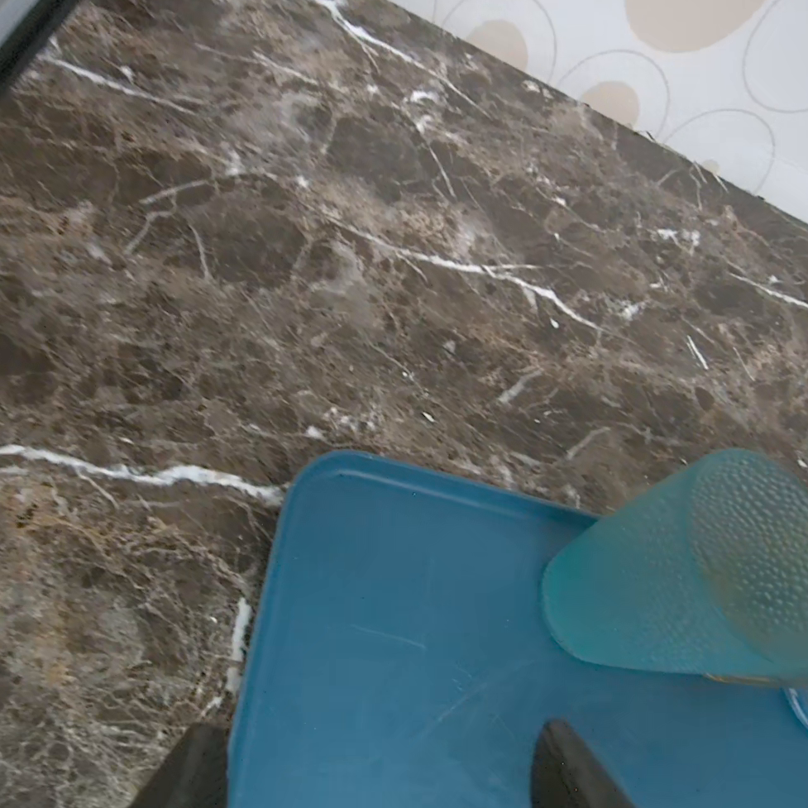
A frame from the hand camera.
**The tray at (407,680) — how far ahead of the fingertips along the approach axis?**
5.2 in

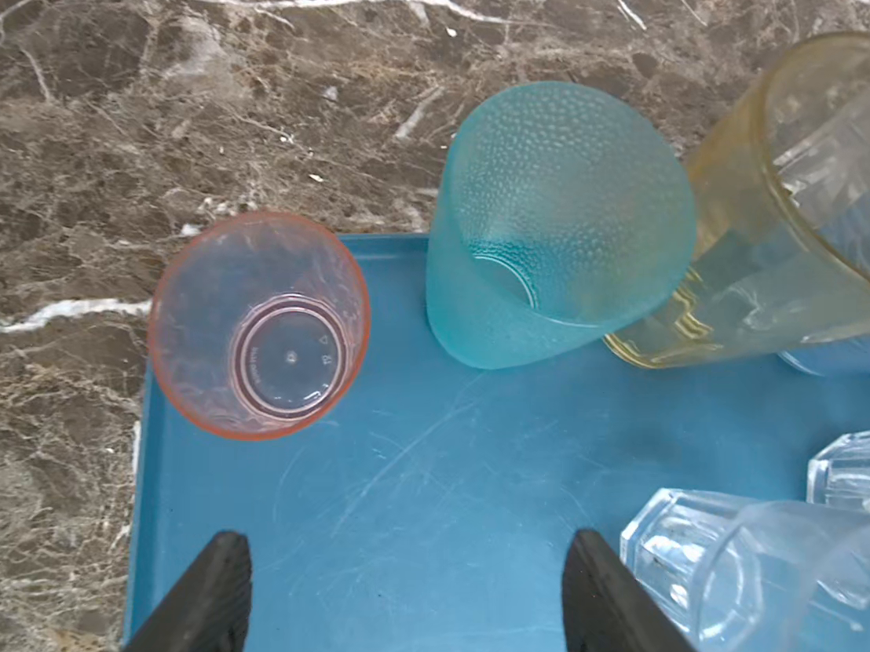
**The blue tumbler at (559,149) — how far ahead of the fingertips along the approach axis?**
4.9 in

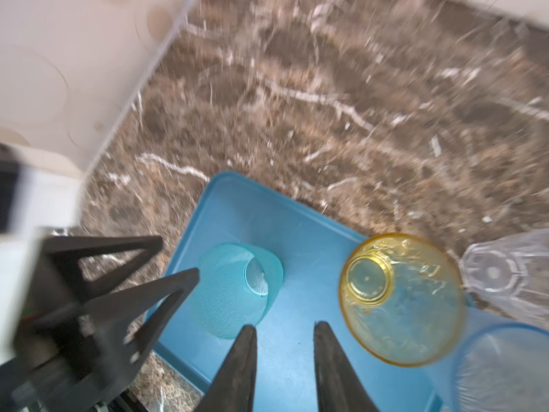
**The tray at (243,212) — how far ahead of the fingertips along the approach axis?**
9.4 in

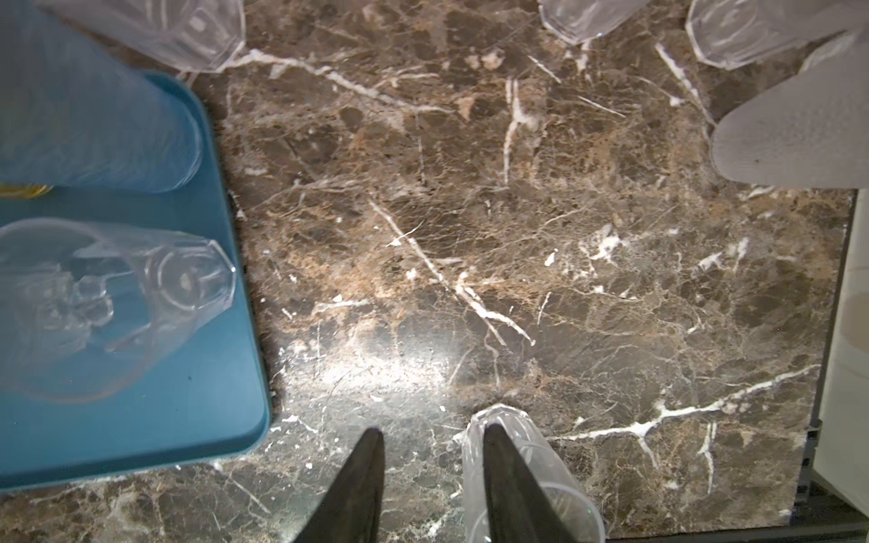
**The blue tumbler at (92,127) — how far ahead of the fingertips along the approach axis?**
3.7 in

